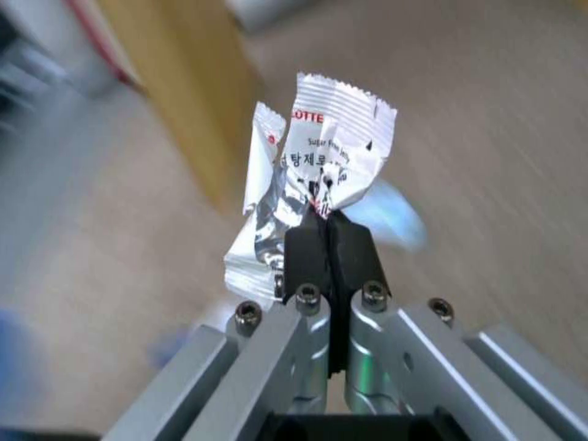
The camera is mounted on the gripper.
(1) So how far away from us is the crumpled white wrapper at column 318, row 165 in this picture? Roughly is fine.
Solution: 15 cm
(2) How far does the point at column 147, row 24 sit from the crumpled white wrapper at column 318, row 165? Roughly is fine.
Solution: 41 cm
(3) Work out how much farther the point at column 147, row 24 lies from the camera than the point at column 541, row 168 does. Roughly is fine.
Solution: 8 cm
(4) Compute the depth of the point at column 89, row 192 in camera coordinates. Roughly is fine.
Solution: 78 cm
